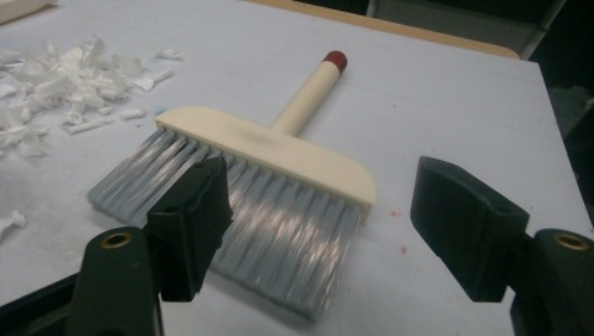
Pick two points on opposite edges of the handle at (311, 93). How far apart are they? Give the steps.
Physical size ≈ 2.2 cm
Endpoints: (301, 86), (322, 101)
Size in the image = √((322 − 301)² + (101 − 86)²) = 26 px
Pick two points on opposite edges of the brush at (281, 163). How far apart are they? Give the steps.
Physical size ≈ 15.0 cm
Endpoints: (176, 109), (369, 209)
Size in the image = √((369 − 176)² + (209 − 109)²) = 217 px
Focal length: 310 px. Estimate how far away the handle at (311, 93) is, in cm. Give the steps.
Distance from the camera = focal length × physical size ÷ size in the image = 310 × 2.2 ÷ 26 = 26.2 cm
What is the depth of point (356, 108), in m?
0.278
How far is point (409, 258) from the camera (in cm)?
17.9
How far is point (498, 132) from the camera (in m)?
0.271
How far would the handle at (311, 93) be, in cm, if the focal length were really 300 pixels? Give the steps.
Distance from the camera = focal length × physical size ÷ size in the image = 300 × 2.2 ÷ 26 = 25.4 cm
